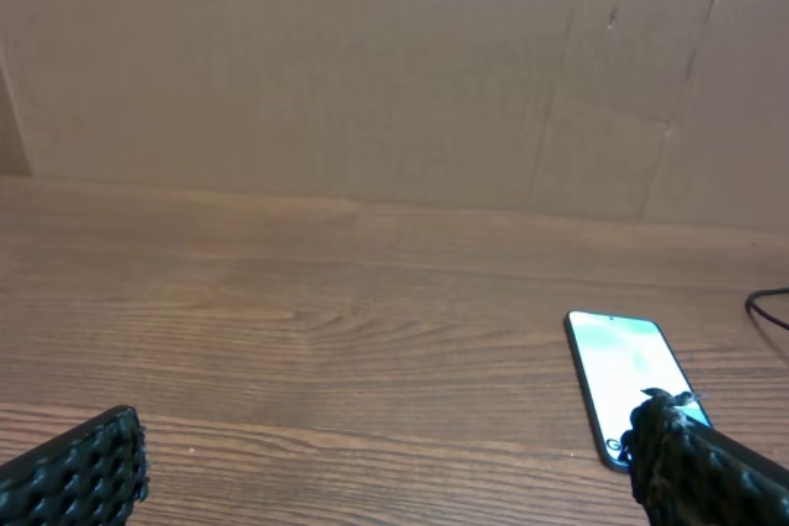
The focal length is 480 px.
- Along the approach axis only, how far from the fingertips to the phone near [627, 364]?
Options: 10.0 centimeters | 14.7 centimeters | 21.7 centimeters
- 21.7 centimeters
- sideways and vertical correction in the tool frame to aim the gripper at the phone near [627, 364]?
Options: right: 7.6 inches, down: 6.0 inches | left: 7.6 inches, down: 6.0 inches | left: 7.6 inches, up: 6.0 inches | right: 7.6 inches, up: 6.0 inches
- right: 7.6 inches, down: 6.0 inches
